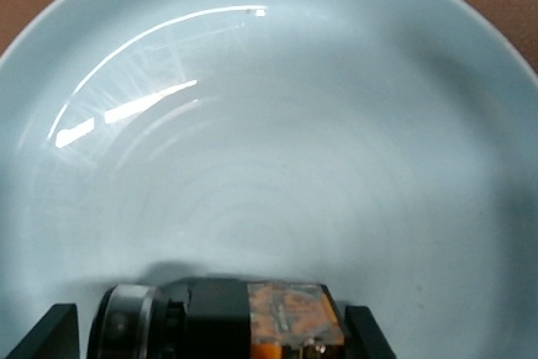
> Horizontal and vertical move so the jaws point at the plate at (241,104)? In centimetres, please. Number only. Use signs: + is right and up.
[+1.0, +7.8]
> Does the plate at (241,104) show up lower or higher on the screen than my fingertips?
higher
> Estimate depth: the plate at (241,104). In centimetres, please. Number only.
14.4
